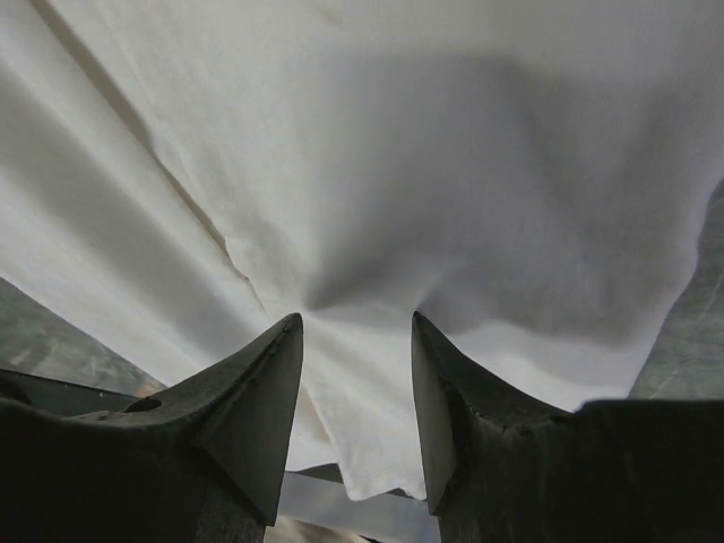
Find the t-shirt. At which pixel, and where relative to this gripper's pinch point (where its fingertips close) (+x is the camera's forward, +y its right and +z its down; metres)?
(453,170), offset (-0.049, 0.024, -0.041)

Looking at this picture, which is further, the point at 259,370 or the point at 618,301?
the point at 618,301

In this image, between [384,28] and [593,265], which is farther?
[593,265]

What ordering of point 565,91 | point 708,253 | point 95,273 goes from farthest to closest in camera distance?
1. point 95,273
2. point 708,253
3. point 565,91

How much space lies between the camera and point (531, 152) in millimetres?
93

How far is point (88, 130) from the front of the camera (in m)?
0.12

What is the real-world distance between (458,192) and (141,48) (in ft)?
0.25

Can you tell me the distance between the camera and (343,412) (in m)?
0.23

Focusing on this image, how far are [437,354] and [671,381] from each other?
0.360 ft

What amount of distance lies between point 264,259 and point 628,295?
10.5cm

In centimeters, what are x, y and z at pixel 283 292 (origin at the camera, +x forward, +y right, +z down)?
(15.3, -3.0, 0.8)

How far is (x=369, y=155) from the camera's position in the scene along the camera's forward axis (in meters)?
0.10

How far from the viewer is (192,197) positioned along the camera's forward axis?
12.6cm

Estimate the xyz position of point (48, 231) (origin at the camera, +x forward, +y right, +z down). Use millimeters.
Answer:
(143, -105, -12)

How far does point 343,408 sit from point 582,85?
18.5 centimetres

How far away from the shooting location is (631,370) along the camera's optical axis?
14.3cm

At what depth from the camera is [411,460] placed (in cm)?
26.6

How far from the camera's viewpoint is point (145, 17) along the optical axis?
8.6cm
